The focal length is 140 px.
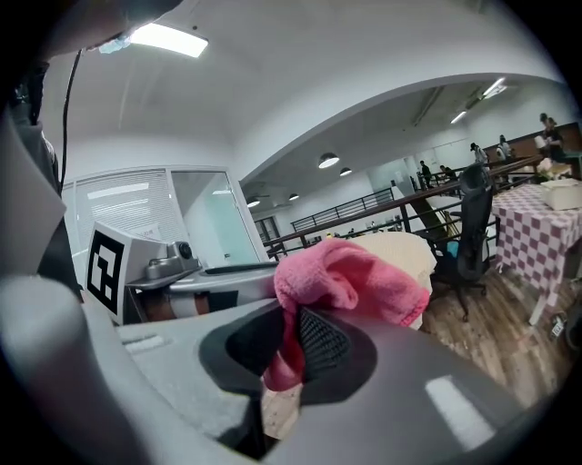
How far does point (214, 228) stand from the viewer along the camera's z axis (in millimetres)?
1902

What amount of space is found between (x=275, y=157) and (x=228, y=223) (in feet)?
4.22

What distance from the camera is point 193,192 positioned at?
5.497 ft

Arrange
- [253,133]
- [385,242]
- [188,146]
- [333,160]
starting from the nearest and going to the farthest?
1. [385,242]
2. [188,146]
3. [253,133]
4. [333,160]

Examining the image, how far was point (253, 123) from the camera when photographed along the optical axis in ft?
6.37

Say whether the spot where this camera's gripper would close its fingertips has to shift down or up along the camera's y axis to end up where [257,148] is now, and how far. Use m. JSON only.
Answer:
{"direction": "up", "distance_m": 1.412}

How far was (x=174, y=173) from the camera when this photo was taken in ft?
4.71

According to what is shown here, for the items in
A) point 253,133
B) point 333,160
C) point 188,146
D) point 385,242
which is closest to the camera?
point 385,242

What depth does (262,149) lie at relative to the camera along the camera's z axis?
1944mm

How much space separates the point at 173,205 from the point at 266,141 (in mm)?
1597

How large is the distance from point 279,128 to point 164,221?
6.395ft

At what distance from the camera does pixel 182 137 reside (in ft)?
5.05

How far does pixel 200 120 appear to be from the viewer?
1.78 metres

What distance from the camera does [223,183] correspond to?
2105 millimetres

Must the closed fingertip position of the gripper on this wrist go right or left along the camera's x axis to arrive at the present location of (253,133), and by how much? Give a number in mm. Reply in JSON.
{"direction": "left", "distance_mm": 640}

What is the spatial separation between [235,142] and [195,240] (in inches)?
75.71

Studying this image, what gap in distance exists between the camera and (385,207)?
1.38 m

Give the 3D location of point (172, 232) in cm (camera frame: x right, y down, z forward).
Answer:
(-136.1, 0.5, 128.0)

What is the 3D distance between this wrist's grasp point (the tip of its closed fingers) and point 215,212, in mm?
2220

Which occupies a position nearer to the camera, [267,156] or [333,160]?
[267,156]

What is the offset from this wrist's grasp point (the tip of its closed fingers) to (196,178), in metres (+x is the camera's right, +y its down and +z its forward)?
(-1.401, -0.858, 1.625)

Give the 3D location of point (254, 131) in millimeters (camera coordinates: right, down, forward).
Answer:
(-631, -1704, 1962)

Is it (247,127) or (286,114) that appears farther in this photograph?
(247,127)

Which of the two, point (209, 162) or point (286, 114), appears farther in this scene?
point (209, 162)

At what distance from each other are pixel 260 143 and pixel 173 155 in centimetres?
132.3

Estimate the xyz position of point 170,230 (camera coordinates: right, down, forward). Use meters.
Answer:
(-1.378, -0.026, 1.268)

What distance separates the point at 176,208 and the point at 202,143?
50.25 inches
